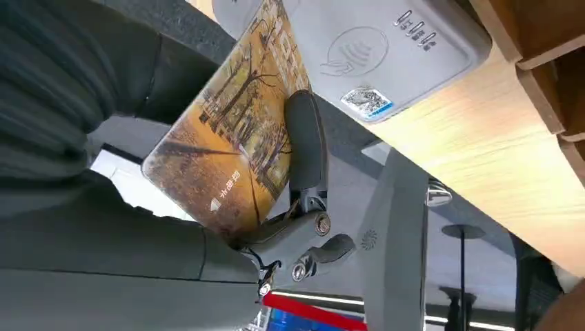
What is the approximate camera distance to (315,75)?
0.171 metres

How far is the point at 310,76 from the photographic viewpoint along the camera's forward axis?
0.173 metres

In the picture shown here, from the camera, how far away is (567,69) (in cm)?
9.9

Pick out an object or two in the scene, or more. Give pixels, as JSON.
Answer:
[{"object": "sensor", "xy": [386, 52]}, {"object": "card", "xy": [228, 148]}]
